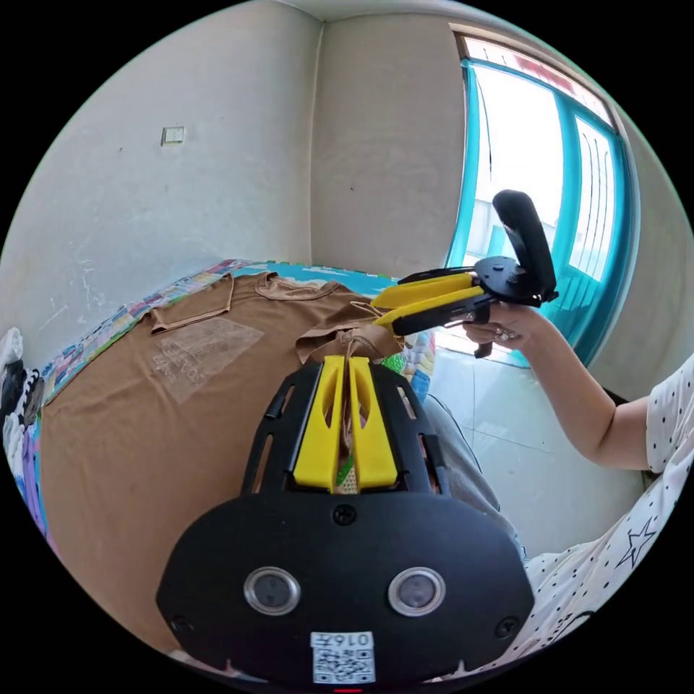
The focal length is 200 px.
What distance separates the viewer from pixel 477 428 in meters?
1.014

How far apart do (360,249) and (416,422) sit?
1.535 meters

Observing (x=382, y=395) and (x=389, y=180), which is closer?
(x=382, y=395)

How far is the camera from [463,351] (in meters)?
1.540

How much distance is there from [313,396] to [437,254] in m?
1.430

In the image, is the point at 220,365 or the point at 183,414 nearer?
the point at 183,414

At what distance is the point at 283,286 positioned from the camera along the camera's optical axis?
514 millimetres

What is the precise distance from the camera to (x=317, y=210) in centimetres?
131.2

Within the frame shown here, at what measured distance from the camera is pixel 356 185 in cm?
111.1

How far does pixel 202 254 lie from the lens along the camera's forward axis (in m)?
0.783

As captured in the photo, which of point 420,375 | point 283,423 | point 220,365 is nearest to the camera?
point 283,423

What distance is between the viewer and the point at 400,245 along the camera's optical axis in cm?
125.4

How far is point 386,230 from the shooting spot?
1229mm

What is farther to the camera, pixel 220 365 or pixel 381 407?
pixel 220 365

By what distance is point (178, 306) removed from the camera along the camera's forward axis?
0.439 m

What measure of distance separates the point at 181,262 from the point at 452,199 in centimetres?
153.5

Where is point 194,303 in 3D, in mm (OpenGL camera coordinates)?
(-432, 142, -461)

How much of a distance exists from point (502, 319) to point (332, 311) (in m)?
0.321

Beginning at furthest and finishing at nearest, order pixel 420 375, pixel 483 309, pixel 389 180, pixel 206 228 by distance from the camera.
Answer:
pixel 389 180 → pixel 206 228 → pixel 420 375 → pixel 483 309

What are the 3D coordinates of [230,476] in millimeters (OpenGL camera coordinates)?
(-119, -123, -164)

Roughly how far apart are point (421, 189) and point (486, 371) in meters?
1.402

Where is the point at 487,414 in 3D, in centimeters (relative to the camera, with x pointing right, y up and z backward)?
(88.8, -38.6, -108.6)

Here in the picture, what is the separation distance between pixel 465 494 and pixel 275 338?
1.311 ft
